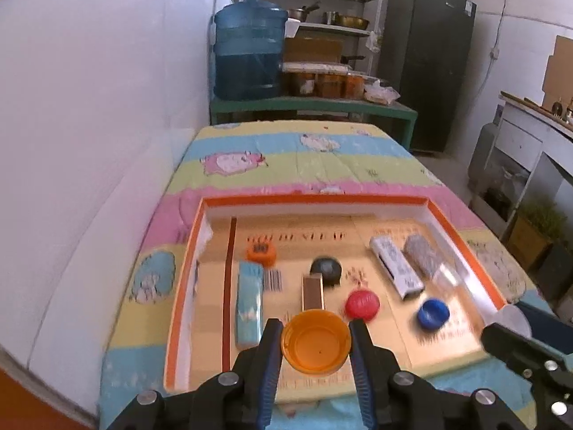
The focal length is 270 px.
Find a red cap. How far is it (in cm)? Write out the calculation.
Pixel: (363, 303)
Edge pixels: (346, 301), (379, 308)
Apparent size = √((379 - 346)² + (308 - 301)²) = 34 px
True size ≈ 3.0 cm
Distance from the camera = focal length × true size / apparent size = 270 × 3.0 / 34 = 23.8 cm
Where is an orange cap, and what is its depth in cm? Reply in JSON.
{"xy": [316, 341], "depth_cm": 11.8}
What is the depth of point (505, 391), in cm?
18.3
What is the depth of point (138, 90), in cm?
25.1
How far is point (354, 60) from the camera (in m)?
1.777
